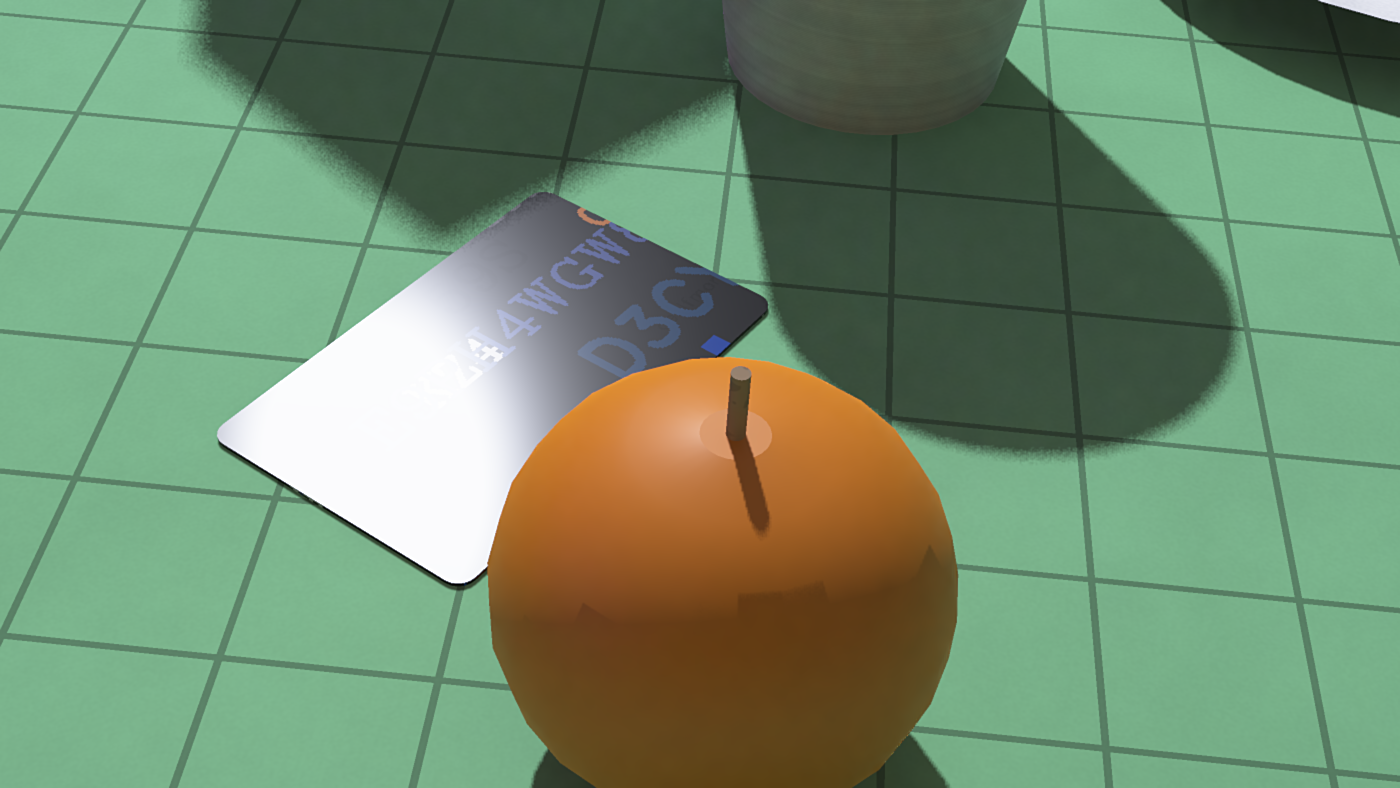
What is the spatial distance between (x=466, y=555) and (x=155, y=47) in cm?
15.8

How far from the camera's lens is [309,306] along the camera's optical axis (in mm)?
330

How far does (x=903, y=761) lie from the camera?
265 mm

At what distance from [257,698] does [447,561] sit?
1.42 inches

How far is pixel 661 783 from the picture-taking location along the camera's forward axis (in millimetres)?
228

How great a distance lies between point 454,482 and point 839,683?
97 mm

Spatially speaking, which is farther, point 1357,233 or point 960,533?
point 1357,233

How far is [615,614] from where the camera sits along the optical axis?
0.724 ft

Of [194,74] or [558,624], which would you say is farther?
[194,74]

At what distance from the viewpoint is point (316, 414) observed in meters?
0.309

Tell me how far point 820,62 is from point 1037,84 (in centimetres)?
5.5

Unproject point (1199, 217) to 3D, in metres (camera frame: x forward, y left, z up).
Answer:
(0.362, -0.097, 0.034)

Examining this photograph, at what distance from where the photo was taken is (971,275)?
34.5 centimetres

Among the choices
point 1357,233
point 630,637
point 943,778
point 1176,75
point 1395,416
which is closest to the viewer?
point 630,637

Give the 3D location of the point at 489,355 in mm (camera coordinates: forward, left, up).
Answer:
(321, 36, 7)

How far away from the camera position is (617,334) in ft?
1.073

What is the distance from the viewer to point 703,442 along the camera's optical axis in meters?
0.228
